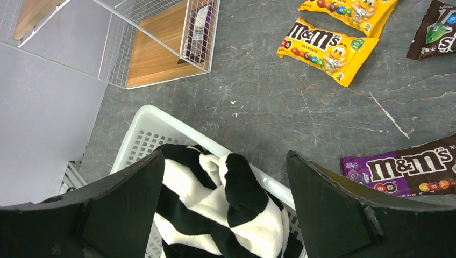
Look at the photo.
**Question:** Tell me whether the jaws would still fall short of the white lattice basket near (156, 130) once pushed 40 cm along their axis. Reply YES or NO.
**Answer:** NO

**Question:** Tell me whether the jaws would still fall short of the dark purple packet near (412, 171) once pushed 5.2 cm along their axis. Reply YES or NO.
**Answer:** NO

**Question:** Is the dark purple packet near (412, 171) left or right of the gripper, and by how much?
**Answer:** right: 19.0 cm

